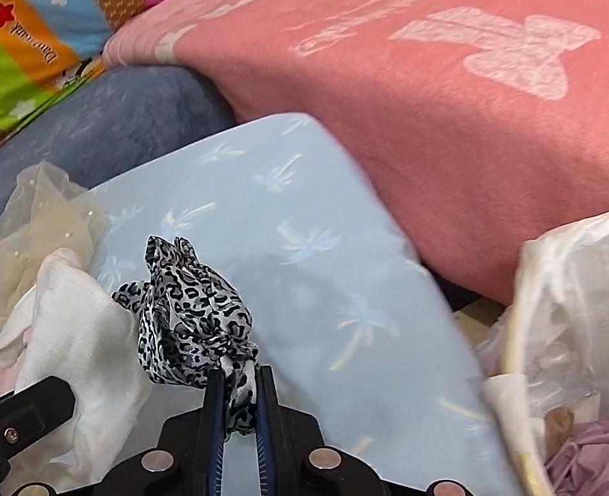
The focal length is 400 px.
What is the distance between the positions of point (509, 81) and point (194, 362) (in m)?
0.350

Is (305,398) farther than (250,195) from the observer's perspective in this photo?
No

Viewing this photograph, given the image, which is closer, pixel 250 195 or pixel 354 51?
pixel 250 195

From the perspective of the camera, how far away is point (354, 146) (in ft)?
1.532

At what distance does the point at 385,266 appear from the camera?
26.1cm

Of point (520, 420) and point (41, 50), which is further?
point (41, 50)

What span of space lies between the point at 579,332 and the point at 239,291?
29.7cm

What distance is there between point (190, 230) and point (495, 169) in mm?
275

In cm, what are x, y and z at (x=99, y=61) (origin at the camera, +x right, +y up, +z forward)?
(-51.5, 50.9, 87.4)

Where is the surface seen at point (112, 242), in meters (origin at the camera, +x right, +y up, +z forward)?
(-0.179, 0.008, 0.345)

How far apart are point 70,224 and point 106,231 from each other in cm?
5.4

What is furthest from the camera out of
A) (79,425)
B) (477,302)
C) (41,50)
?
(41,50)

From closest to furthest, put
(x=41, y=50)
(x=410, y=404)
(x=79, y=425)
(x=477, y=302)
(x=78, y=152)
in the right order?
(x=79, y=425)
(x=410, y=404)
(x=477, y=302)
(x=78, y=152)
(x=41, y=50)

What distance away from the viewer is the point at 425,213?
1.425ft

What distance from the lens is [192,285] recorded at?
0.129 m

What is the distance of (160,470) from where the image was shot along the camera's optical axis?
2.60 inches

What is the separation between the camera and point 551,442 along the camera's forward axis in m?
0.305

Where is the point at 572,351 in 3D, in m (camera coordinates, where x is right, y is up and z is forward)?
(0.269, -0.091, 0.321)

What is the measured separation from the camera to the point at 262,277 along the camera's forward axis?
27.6 cm

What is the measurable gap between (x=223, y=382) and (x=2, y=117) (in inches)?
38.64

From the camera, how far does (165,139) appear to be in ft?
2.213

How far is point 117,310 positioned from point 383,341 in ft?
0.488

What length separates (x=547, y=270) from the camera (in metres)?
0.208
